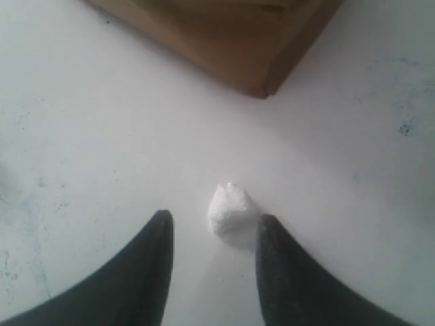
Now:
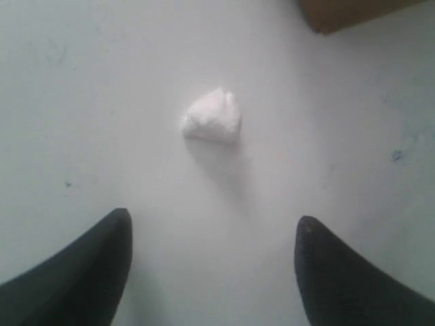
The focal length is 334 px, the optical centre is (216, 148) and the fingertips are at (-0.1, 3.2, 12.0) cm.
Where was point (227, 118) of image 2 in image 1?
[235, 203]
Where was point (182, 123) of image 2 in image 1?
[210, 227]
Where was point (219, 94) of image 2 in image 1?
[220, 190]
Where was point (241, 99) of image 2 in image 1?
[241, 180]
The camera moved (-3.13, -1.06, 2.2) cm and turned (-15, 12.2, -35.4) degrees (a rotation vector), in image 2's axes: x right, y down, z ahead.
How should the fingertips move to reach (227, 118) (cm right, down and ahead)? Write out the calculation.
Match in image 1: (235, 203)
Lens distortion: small
With the camera's turn undone = (235, 203) rotated by (15, -12.2, 35.4) degrees = (158, 99)
Disparity in x = 158 - 227 = -69 px
Pixels from centre = 158 - 216 = -58 px
Depth = (focal length × move right - pixels from centre × move ahead) / disparity = (334 × (-3.13) - (-58) × 2.2) / (-69) = (-1045.42 - (-127.6)) / (-69) = -917.82 / (-69) = 13.3 cm
Right of the camera = (x - centre x) × depth / focal length = (227 - 216) × 13.3 / 334 = 0.4 cm
Down from the camera = (y - centre y) × depth / focal length = (118 - 148) × 13.3 / 334 = -1.2 cm
From the fingertips = (right, down, depth) - fingertips = (0.4, -1.2, 13.3) - (-0.1, 3.2, 12.0) = (0.5, -4.4, 1.3) cm
Between the fingers? no
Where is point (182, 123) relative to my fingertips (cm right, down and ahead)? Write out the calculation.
Match in image 1: (210, 227)
Lens distortion: small
With the camera's turn undone = (210, 227) rotated by (15, -12.2, 35.4) degrees = (123, 104)
Disparity in x = 123 - 182 = -59 px
Pixels from centre = 123 - 216 = -93 px
Depth = (focal length × move right - pixels from centre × move ahead) / disparity = (334 × (-3.13) - (-93) × 2.2) / (-59) = (-1045.42 - (-204.6)) / (-59) = -840.82 / (-59) = 14.3 cm
Right of the camera = (x - centre x) × depth / focal length = (182 - 216) × 14.3 / 334 = -1.5 cm
Down from the camera = (y - centre y) × depth / focal length = (123 - 148) × 14.3 / 334 = -1.1 cm
From the fingertips = (right, down, depth) - fingertips = (-1.5, -1.1, 14.3) - (-0.1, 3.2, 12.0) = (-1.4, -4.3, 2.3) cm
Between the fingers? no
